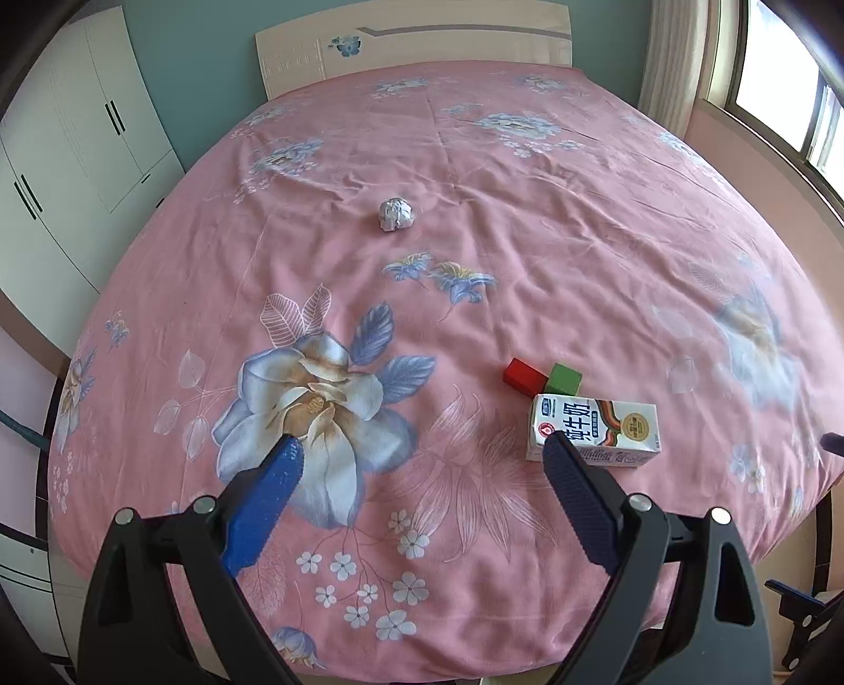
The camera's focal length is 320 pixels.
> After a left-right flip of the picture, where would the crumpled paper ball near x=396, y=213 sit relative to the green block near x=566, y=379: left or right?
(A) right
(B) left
(A) right
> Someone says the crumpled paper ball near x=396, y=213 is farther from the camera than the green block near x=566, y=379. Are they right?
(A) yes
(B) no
(A) yes
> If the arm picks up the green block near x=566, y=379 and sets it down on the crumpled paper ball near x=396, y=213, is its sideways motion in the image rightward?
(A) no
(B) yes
(A) no
